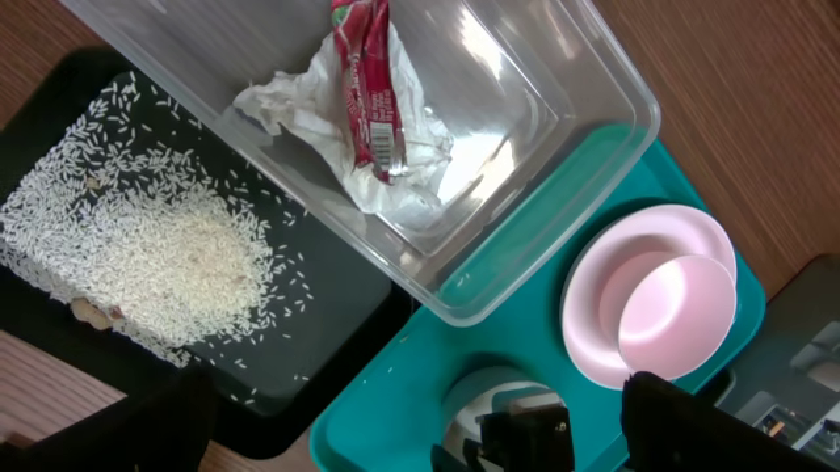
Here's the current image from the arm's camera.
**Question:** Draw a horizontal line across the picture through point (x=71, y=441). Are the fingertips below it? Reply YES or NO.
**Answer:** NO.

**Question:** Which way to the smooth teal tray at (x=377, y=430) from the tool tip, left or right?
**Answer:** Relative to my fingers, the smooth teal tray at (x=377, y=430) is on my left.

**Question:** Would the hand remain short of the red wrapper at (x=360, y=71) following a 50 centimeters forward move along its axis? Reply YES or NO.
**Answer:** NO.

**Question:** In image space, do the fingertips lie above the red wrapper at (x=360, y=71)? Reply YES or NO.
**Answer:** NO.

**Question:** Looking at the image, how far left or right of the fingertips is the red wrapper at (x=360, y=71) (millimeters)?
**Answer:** The lateral move that lines the hand up with the red wrapper at (x=360, y=71) is 38 millimeters to the left.

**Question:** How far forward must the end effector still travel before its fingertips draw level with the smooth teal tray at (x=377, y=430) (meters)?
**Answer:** For the fingertips to be even with the smooth teal tray at (x=377, y=430), the arm must advance 0.204 meters.

